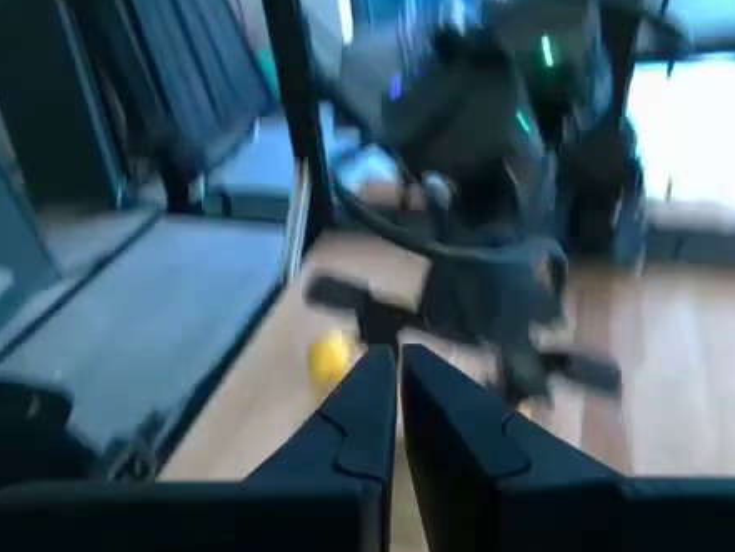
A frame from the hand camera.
nearer to lens (the surface at [170, 167] / the surface at [125, 224]) = The surface at [170, 167]
nearer to lens (the surface at [15, 37] / the surface at [585, 419]) = The surface at [585, 419]
nearer to lens (the surface at [254, 84] / the surface at [439, 534]) = The surface at [439, 534]
